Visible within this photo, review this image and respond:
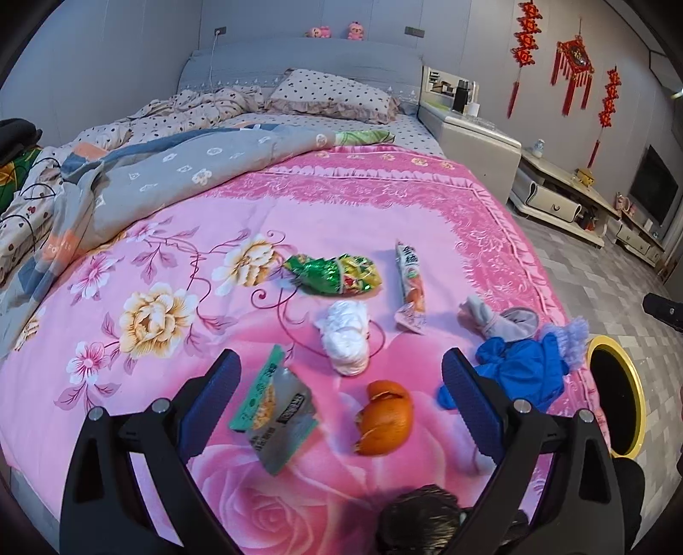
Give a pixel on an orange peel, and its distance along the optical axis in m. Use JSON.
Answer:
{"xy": [386, 419], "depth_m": 0.163}

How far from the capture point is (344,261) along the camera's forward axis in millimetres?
291

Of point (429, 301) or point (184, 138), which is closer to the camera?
point (429, 301)

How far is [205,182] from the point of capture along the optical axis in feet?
1.510

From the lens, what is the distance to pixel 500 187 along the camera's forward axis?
3.707 feet

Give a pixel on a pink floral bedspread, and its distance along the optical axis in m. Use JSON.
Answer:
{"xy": [179, 239], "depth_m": 0.346}

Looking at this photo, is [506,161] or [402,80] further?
[402,80]

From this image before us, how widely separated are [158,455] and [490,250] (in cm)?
44.6

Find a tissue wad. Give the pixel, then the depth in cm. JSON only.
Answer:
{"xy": [347, 336], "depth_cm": 21.7}

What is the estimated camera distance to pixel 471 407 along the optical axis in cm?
8.1

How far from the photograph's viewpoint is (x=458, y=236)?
1.303ft

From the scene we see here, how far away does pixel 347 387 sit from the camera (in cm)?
21.4

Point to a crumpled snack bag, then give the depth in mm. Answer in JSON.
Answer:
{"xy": [335, 274], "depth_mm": 279}

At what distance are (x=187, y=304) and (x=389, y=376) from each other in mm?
234

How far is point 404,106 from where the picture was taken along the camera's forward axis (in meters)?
1.554

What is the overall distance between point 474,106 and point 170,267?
71.58 inches

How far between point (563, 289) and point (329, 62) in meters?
2.170

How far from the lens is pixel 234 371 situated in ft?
0.343

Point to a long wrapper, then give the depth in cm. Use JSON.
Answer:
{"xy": [411, 286], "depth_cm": 28.7}

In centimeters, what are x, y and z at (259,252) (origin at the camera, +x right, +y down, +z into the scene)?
(-11.0, -3.4, 33.6)

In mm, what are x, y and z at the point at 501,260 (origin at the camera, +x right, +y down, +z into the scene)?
(250, -26, 359)

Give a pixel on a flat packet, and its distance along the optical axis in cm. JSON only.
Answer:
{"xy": [275, 421], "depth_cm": 14.5}

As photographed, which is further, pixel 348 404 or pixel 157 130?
pixel 157 130
